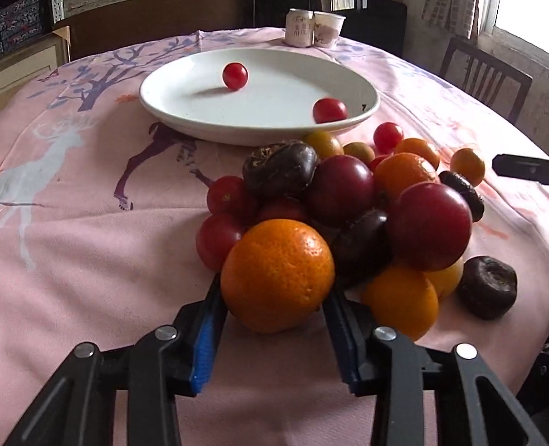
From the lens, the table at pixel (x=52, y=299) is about 11.8 centimeters away.
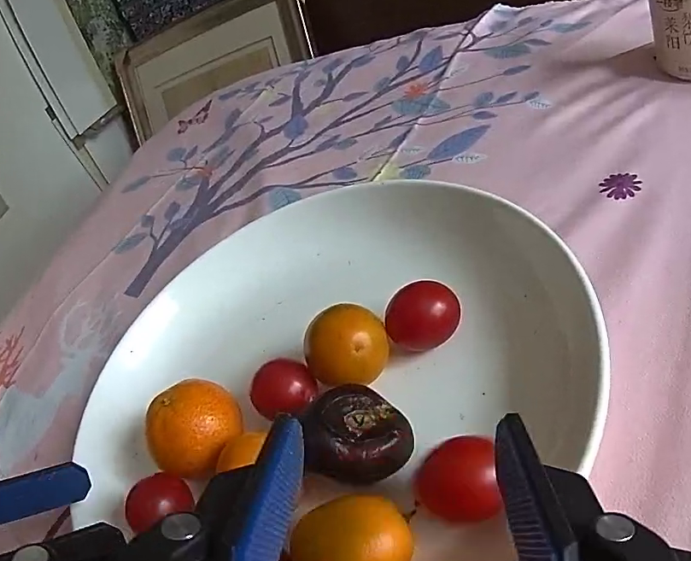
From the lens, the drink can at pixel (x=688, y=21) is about 29.2 centimeters away.
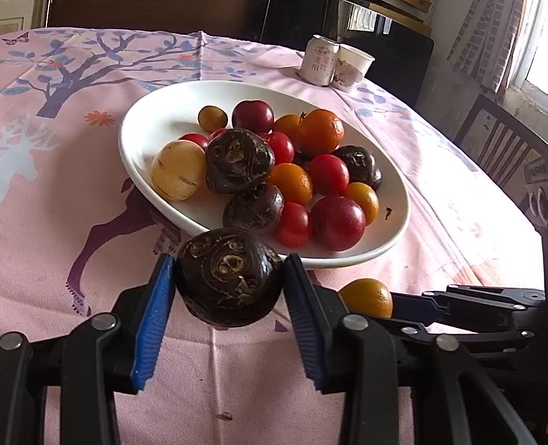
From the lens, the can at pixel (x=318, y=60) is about 53.5 centimeters away.
